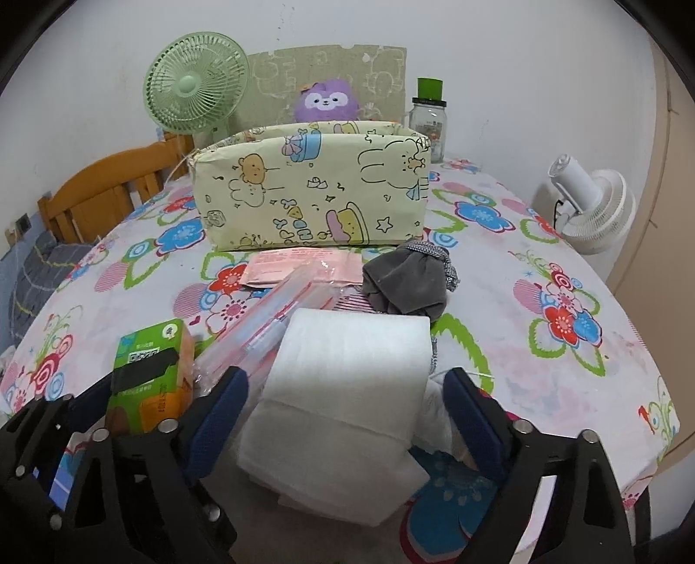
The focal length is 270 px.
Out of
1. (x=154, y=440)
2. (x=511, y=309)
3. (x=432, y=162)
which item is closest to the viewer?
(x=154, y=440)

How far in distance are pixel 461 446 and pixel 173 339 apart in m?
0.151

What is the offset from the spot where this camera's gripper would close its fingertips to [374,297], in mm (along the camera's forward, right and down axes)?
(41, 18, -36)

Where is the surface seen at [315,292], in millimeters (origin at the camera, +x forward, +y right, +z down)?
(164, -18, -3)

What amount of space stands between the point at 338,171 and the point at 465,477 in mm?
205

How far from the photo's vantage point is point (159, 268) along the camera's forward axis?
0.223 metres

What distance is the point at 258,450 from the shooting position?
9.2 centimetres

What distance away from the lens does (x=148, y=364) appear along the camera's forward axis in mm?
110

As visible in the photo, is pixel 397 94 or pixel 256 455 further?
pixel 397 94

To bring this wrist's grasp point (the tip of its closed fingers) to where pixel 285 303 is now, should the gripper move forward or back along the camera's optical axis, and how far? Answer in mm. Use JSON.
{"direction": "forward", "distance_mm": 23}

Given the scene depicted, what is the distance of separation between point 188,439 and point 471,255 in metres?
0.243

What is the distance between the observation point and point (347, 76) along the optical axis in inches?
18.54

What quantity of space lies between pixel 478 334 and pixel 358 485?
0.120 m

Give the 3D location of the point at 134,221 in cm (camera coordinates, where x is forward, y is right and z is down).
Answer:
(33.5, -35.6, -12.8)

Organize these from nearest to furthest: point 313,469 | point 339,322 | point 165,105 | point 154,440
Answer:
point 154,440 → point 313,469 → point 339,322 → point 165,105

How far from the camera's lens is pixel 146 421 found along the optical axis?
0.086 metres

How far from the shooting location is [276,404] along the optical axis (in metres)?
0.099

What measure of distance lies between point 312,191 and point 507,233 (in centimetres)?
22.2

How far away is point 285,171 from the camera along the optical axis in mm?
180

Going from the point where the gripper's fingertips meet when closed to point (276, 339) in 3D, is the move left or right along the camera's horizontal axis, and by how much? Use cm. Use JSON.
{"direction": "left", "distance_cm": 3.7}

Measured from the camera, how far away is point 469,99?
0.483 meters

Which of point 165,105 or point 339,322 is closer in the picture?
point 339,322

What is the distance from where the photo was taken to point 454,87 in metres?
0.469

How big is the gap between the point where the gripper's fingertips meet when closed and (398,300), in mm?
50

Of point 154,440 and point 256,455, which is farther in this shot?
point 256,455

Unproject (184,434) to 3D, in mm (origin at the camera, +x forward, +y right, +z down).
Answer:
(64, -50, 42)

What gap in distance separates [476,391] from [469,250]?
178 millimetres
